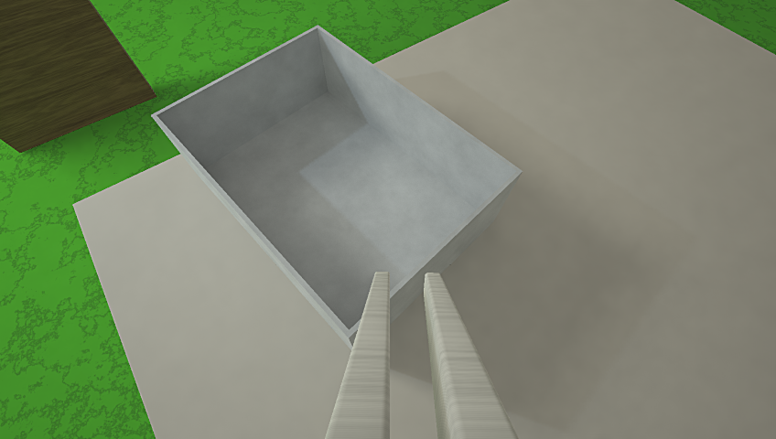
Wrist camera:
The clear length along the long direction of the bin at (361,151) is 33.7 centimetres.
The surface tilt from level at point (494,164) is 90 deg.
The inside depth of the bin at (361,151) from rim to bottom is 11.1 centimetres.
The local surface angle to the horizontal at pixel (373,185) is 0 deg.
